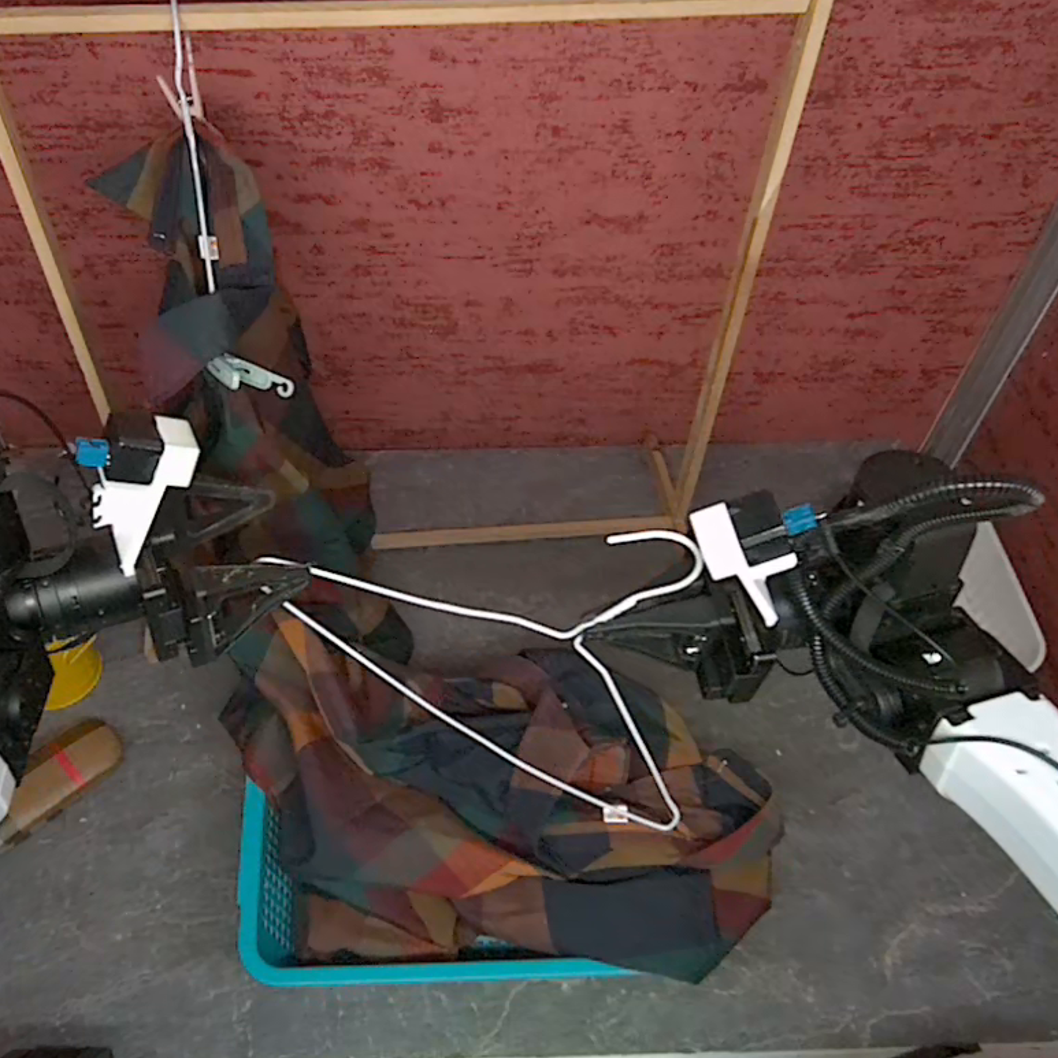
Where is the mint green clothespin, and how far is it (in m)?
(231, 371), 0.701 m
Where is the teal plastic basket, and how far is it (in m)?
(271, 909), 0.809 m
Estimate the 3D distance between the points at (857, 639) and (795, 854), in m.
0.42
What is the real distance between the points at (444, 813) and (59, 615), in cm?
37.7
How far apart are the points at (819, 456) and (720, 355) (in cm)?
36.4
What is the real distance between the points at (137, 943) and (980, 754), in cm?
68.1
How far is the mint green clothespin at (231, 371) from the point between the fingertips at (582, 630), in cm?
30.5
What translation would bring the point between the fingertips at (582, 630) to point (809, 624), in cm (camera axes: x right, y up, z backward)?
13.5, 0.5, 1.7
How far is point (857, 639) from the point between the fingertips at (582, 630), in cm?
15.9
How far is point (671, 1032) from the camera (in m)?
0.82
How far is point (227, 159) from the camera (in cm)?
77.7
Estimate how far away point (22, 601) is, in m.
0.57
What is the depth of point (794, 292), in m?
1.08
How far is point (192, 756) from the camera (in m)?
0.97
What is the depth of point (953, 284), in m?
1.08
